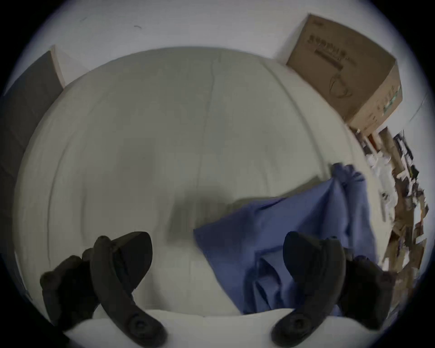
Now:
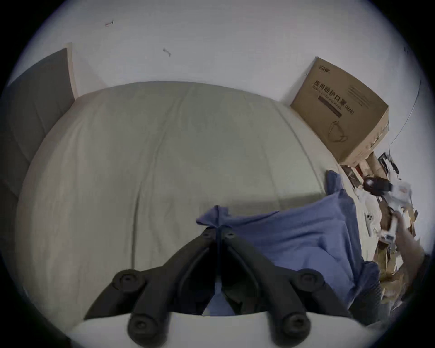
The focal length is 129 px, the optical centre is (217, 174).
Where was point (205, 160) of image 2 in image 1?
[131, 100]
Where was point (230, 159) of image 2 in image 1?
[160, 94]
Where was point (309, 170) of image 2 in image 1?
[292, 111]
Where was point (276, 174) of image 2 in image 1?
[223, 105]
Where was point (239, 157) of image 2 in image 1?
[173, 91]
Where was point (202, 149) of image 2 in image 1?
[134, 93]
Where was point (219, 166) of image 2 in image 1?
[142, 102]
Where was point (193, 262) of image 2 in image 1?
on the gripper
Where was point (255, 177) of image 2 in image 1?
[183, 108]
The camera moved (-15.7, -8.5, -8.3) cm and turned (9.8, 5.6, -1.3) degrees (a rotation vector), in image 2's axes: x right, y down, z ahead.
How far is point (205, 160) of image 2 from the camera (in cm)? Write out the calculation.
In image 1: (131, 100)
Lens distortion: too large to triangulate
Depth ≈ 27.5 cm
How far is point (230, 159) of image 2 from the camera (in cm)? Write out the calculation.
In image 1: (160, 94)
Lens distortion: too large to triangulate
Depth ≈ 29.6 cm
